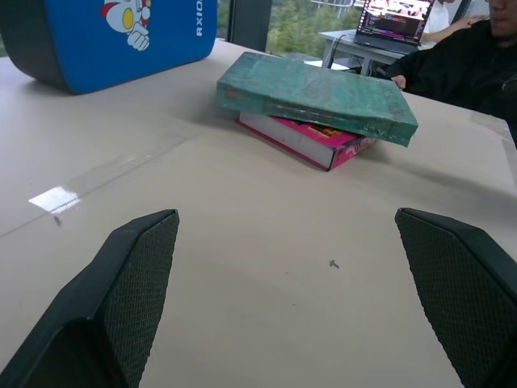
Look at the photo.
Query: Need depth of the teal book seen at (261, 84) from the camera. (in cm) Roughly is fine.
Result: roughly 38 cm
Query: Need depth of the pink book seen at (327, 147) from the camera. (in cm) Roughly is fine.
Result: roughly 33 cm
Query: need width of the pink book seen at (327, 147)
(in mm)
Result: roughly 39 mm
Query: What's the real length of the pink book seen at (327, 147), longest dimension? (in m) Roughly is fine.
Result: roughly 0.13 m
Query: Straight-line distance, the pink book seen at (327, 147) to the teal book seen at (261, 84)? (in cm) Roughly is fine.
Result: roughly 12 cm
